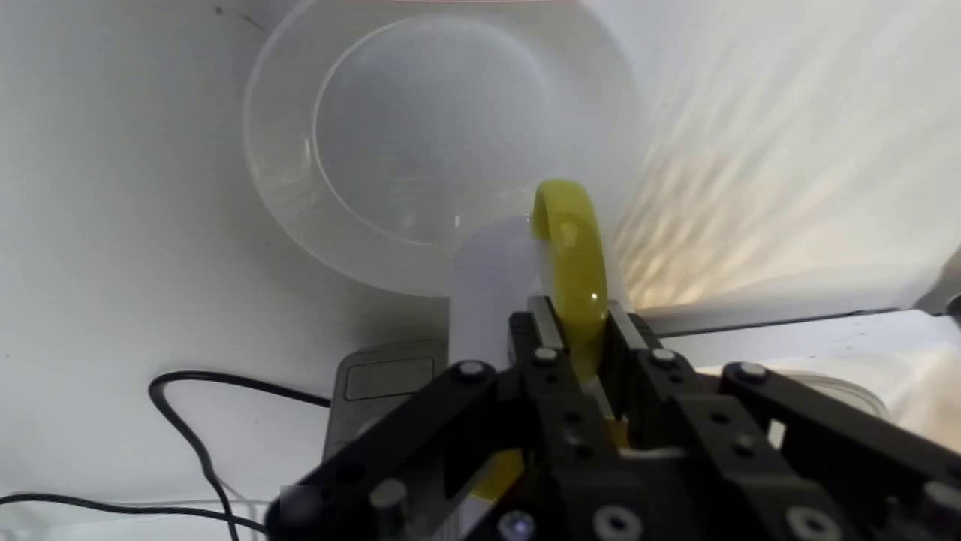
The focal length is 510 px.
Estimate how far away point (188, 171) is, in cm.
26.9
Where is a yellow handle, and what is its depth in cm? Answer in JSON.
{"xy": [565, 220], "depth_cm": 16.1}
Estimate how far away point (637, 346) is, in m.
0.134
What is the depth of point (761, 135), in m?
0.266
